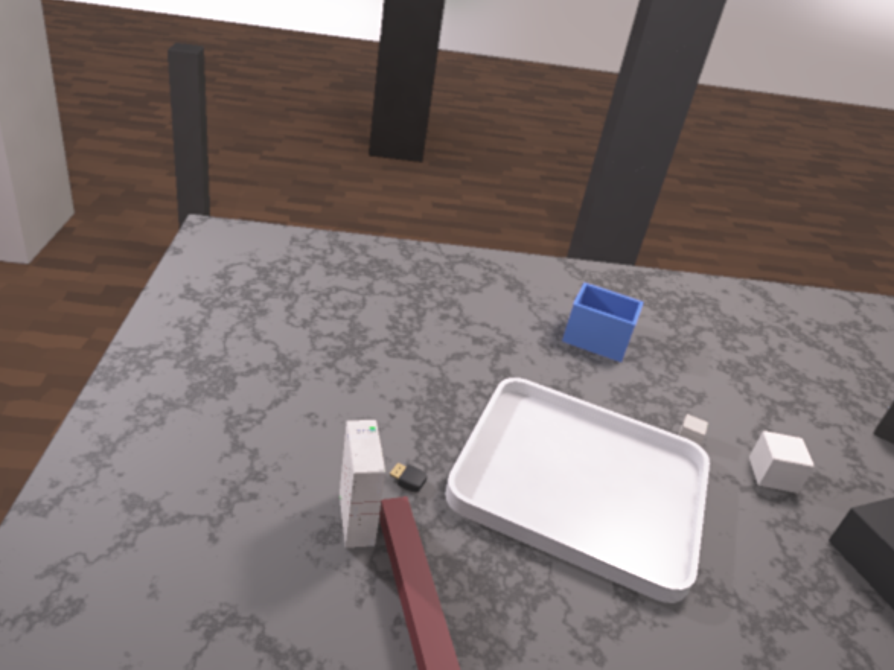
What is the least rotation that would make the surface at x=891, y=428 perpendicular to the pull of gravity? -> 90°
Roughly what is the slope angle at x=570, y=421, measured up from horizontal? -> 1°
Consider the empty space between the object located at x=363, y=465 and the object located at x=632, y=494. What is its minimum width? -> 65 mm
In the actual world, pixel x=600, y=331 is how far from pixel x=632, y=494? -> 207 mm
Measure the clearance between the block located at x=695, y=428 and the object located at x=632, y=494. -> 12 mm
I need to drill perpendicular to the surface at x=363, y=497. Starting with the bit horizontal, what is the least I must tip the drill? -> 0°
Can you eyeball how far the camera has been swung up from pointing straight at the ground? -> 54°
